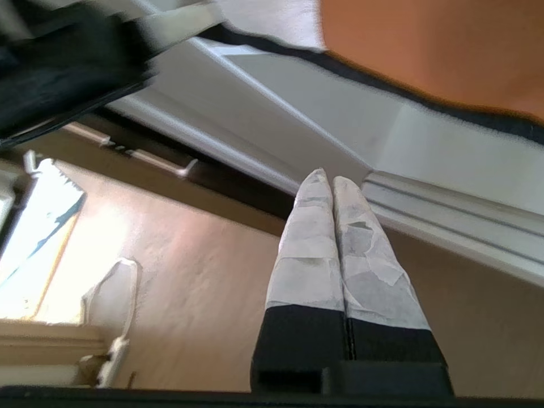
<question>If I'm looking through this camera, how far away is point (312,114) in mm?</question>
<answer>Around 643 millimetres</answer>
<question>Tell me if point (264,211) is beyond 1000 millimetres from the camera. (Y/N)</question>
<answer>N</answer>
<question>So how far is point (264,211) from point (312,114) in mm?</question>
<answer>Around 279 millimetres</answer>
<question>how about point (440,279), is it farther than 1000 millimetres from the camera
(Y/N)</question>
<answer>N</answer>
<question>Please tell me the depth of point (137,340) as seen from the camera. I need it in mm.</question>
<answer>Around 1725 millimetres</answer>
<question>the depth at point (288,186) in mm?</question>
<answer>Around 715 millimetres</answer>
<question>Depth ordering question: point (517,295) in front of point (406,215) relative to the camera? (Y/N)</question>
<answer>Y</answer>
